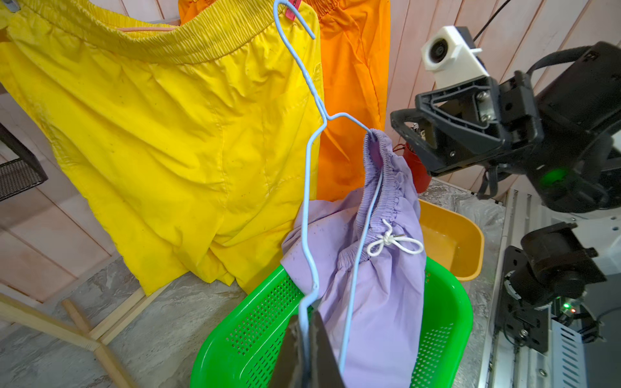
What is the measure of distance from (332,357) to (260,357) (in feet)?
1.195

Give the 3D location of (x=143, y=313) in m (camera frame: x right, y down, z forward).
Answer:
(-0.315, 0.209, 0.423)

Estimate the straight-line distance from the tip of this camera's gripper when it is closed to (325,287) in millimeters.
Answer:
277

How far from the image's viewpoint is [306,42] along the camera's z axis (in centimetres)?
26.9

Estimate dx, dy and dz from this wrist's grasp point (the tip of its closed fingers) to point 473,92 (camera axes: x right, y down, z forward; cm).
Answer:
(15.0, -13.8, 9.8)

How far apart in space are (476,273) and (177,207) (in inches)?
21.84

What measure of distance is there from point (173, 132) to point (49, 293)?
439mm

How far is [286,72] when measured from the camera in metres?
0.277

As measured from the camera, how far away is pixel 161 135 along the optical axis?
1.186 ft

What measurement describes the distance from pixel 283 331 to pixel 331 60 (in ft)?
1.587

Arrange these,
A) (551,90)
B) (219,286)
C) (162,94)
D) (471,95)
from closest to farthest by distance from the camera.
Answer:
(471,95), (551,90), (162,94), (219,286)

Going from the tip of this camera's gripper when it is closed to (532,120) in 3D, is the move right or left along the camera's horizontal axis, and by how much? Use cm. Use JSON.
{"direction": "right", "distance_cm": 18.6}

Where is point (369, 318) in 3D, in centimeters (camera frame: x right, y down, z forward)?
(8.5, 14.9, 28.8)

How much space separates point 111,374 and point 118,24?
478mm

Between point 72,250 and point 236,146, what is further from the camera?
point 72,250

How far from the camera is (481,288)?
1.414ft

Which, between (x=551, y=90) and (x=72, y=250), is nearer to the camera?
(x=551, y=90)

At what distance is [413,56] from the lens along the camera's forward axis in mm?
597

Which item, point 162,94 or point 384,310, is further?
point 162,94

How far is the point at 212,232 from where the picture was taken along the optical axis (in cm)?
39.0

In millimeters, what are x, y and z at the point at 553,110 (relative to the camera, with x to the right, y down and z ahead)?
(246, -82, 215)

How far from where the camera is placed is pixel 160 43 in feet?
0.832

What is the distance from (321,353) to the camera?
0.227ft

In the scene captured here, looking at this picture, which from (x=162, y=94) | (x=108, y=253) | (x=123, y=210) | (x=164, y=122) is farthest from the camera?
(x=108, y=253)

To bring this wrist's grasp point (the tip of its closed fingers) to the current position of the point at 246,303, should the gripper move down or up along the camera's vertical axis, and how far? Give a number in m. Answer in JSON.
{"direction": "down", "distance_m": 0.098}

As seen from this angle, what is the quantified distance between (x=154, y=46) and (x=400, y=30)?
60.0 centimetres

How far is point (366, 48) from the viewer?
398 millimetres
